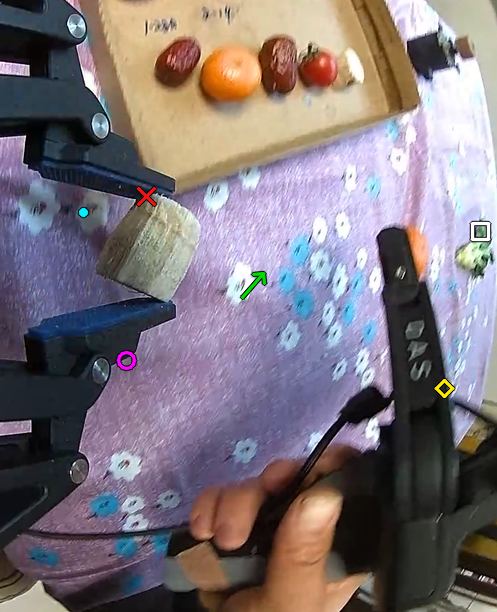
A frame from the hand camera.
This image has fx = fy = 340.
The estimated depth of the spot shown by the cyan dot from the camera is 15.6 cm.
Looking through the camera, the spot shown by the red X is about 10.4 cm away.
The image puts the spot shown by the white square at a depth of 50.9 cm.
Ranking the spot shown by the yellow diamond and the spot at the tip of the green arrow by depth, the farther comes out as the spot at the tip of the green arrow.
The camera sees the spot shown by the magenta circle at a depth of 18.9 cm.
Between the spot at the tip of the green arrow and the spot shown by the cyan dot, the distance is 12.7 cm.
